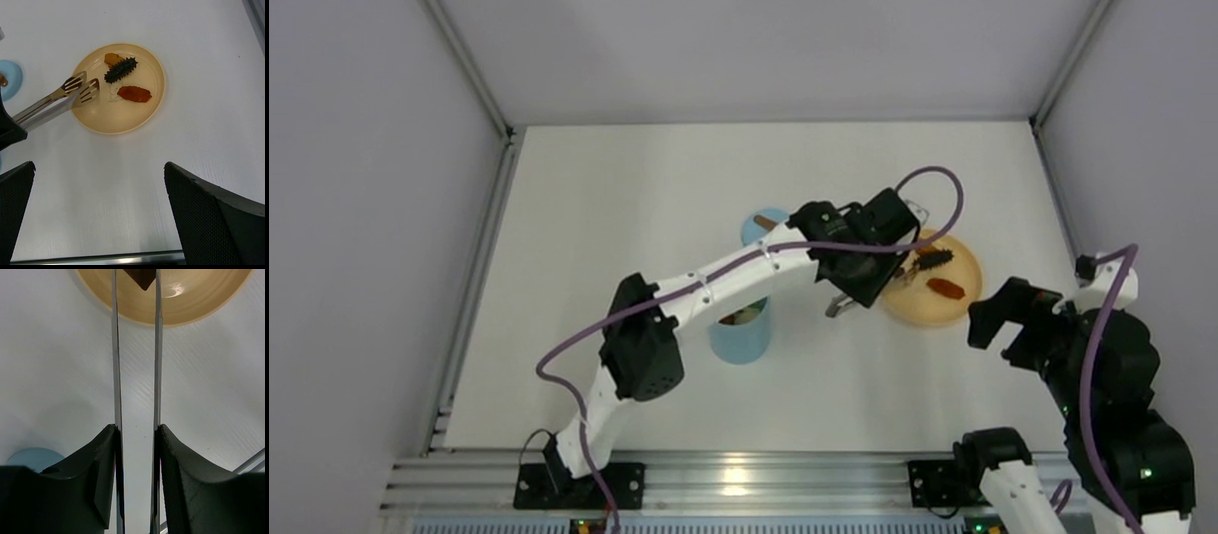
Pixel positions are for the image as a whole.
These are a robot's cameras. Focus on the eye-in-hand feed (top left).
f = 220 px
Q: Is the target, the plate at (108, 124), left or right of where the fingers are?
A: right
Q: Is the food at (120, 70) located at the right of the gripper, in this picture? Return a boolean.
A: true
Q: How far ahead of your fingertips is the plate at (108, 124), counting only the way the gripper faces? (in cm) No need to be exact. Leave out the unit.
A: 22
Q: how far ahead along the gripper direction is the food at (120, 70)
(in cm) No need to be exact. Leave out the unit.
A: 30
